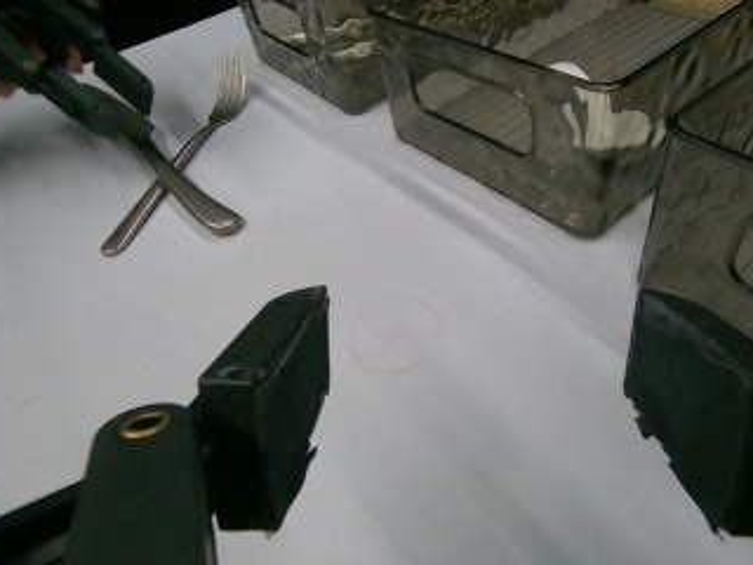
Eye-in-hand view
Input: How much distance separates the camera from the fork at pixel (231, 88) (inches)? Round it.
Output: The fork at pixel (231, 88) sits about 15 in away.
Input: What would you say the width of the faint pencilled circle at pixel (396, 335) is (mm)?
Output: Just about 39 mm.
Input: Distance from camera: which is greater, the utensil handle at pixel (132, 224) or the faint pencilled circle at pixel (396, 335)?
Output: The utensil handle is further away.
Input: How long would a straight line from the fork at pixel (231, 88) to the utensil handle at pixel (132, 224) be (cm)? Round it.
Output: It's about 15 cm.
